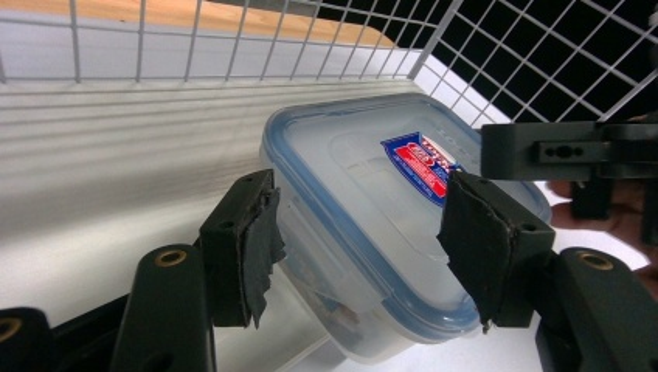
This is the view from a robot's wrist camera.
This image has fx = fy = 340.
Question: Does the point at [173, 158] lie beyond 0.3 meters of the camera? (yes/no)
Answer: No

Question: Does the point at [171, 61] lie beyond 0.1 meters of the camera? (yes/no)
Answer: Yes

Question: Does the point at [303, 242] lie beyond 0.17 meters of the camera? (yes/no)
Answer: No

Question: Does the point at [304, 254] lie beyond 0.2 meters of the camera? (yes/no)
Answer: No

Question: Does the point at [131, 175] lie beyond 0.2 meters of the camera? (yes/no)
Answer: No

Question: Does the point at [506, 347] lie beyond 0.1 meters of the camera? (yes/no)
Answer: Yes

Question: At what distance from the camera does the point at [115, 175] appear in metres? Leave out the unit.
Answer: 0.133

